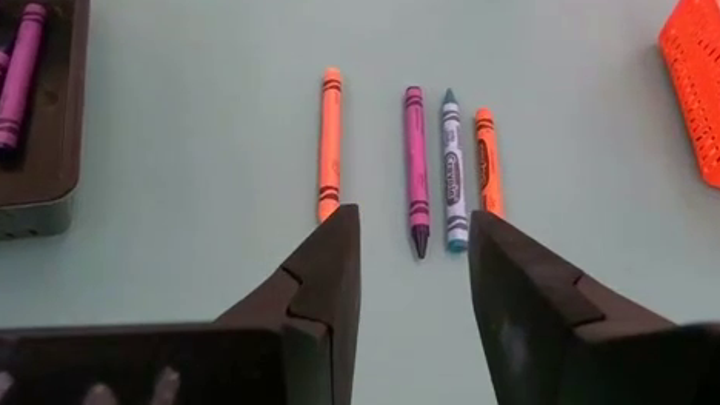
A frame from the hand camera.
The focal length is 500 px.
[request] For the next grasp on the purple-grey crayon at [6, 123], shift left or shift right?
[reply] left
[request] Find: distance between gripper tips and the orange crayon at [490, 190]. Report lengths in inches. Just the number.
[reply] 5.3
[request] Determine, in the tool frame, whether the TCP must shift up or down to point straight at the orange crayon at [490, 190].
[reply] down
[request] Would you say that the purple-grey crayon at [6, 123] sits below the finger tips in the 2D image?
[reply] no
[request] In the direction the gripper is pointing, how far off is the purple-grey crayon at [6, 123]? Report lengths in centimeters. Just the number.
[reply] 8.6
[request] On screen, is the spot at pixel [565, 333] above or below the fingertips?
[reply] below
